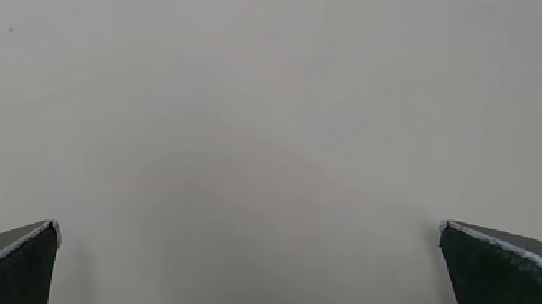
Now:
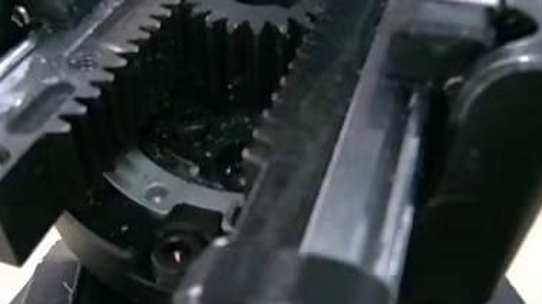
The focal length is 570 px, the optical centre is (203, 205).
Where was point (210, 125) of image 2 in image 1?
out of view
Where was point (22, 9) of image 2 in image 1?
out of view
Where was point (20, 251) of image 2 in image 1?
on the gripper
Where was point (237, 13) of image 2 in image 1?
out of view
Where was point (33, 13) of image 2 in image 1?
out of view
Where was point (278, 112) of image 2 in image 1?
out of view
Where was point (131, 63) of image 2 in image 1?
moved
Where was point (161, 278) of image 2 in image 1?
out of view
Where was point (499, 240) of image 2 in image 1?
out of view
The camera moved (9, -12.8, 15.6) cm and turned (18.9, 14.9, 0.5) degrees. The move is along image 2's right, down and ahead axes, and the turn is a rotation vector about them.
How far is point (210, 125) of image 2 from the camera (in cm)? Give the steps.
Same point in image 1: out of view, so can't triangulate
Depth by eye ≈ 6.8 cm
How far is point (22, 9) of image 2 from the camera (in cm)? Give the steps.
Same point in image 1: out of view, so can't triangulate
Depth by eye ≈ 5.9 cm
